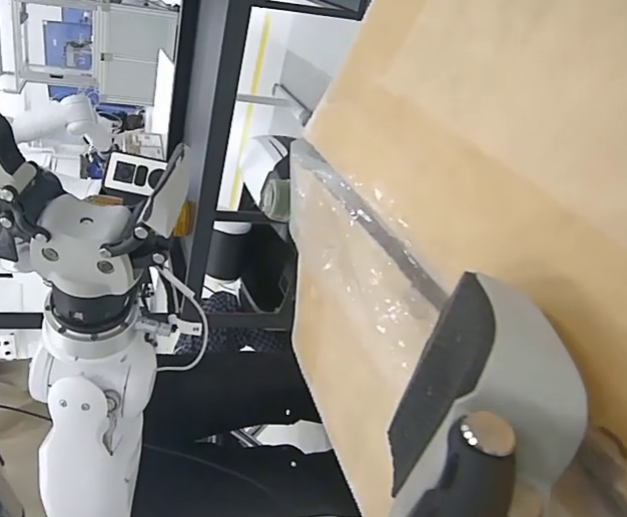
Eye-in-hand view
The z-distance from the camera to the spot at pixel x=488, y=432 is 7.6 cm.
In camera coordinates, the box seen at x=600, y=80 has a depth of 12.0 cm.
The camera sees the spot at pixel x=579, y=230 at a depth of 12.5 cm.
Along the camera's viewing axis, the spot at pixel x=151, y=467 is 71.6 cm out.
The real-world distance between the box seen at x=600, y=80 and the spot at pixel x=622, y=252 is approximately 4.0 cm.
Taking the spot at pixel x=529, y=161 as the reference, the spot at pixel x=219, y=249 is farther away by 112.7 cm.
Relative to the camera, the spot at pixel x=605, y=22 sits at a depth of 11.9 cm.
